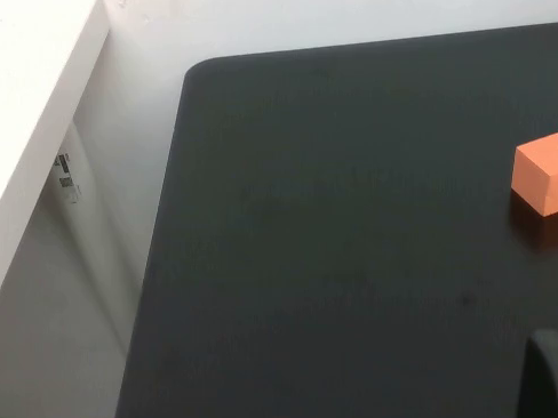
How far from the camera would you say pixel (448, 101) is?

60.3cm

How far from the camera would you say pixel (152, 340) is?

44.1cm

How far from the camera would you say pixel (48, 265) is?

89.7cm

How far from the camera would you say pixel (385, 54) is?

67.7cm

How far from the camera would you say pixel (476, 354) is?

40.3cm

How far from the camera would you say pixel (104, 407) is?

110.1cm

